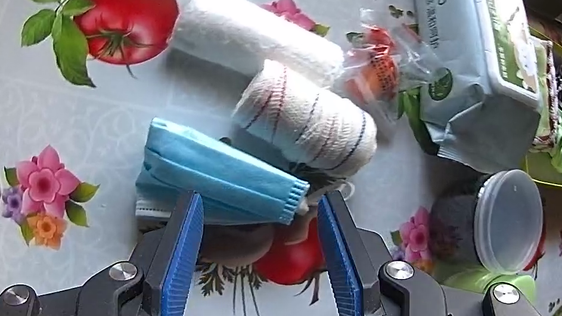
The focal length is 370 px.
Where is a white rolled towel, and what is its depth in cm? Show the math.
Position in the image: (253, 39)
Endpoints: (181, 11), (346, 74)
Span in the image = √((346 − 181)² + (74 − 11)²) = 177 px
Actual span ≈ 10.6 cm
Distance from the camera = focal length × actual span / span in the image = 370 × 10.6 / 177 = 22.2 cm
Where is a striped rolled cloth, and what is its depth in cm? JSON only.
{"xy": [307, 120], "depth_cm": 18.5}
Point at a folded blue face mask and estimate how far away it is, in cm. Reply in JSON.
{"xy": [217, 176], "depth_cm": 17.5}
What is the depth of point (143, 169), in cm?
18.0
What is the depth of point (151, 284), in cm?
7.5
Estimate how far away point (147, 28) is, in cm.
21.8
